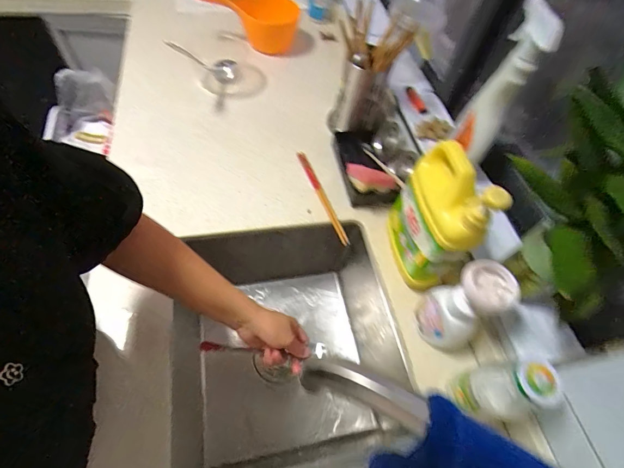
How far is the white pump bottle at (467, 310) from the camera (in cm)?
47.0
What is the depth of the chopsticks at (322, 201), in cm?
66.3
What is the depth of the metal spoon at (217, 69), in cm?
72.6
